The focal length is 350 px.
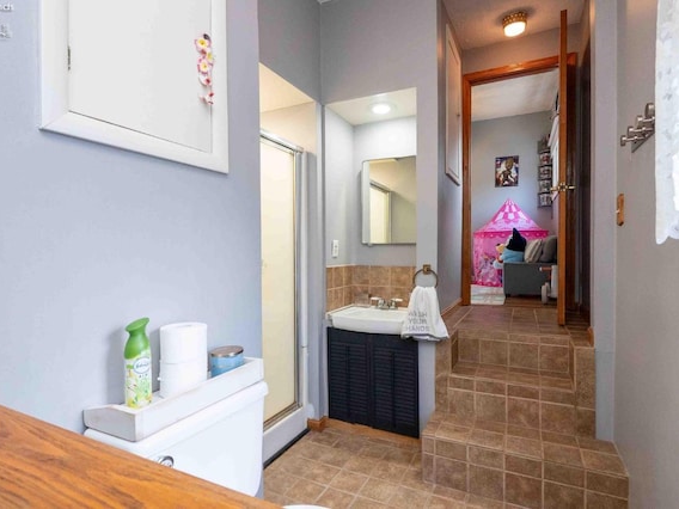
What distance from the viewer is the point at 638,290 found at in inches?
50.8

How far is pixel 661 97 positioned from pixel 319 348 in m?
2.15

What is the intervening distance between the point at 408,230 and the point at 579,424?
1.55m

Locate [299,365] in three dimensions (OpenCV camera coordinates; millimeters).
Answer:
(-270, 756, 2379)

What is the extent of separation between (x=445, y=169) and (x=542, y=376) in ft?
4.74

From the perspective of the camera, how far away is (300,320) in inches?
93.4

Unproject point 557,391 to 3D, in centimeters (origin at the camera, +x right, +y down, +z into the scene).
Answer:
(115, 72, 179)

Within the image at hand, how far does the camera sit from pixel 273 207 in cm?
224

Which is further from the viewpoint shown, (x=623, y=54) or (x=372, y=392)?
(x=372, y=392)

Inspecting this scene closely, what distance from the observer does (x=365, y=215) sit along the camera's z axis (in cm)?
276

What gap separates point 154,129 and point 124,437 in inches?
28.2

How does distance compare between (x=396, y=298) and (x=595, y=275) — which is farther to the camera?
(x=396, y=298)

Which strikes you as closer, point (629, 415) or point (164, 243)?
point (164, 243)

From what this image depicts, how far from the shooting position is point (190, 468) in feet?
2.63

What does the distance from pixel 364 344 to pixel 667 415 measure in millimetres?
1507

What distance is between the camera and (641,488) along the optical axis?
126 centimetres

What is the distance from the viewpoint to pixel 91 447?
51 centimetres

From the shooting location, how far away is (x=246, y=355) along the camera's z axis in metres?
1.17

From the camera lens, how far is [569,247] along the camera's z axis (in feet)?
9.18

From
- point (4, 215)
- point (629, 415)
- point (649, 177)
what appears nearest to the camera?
point (4, 215)

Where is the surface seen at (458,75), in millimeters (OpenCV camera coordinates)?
(989, -1480, 2838)

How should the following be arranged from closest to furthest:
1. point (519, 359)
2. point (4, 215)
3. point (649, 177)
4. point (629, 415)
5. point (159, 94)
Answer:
point (4, 215) < point (159, 94) < point (649, 177) < point (629, 415) < point (519, 359)

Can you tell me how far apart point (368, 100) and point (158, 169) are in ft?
5.98
